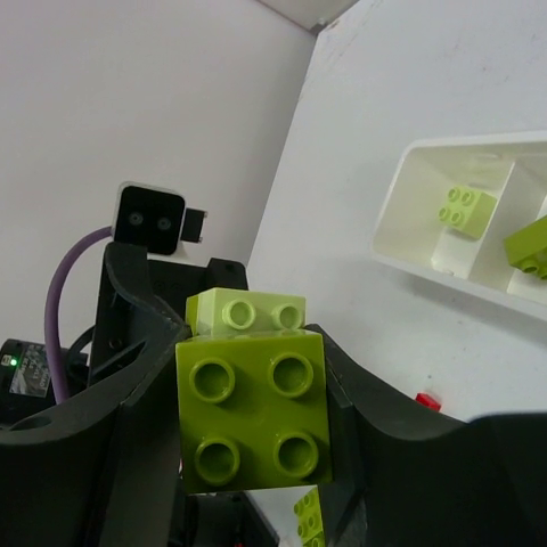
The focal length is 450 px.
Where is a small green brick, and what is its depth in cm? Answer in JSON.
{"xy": [305, 507], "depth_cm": 34.7}
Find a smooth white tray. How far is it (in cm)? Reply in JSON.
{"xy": [533, 171], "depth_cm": 28.4}
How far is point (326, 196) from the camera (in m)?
0.59
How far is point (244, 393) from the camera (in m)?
0.10
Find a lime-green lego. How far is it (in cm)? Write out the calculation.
Pixel: (253, 410)
Opposite edges: (248, 335), (258, 488)
Span in pixels = sqrt((258 - 248)^2 + (488 - 335)^2) = 153 px
Actual span ≈ 3.3 cm
Depth = focal length * actual span / span in pixels = 450 * 3.3 / 153 = 9.7 cm
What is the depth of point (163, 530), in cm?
9.6
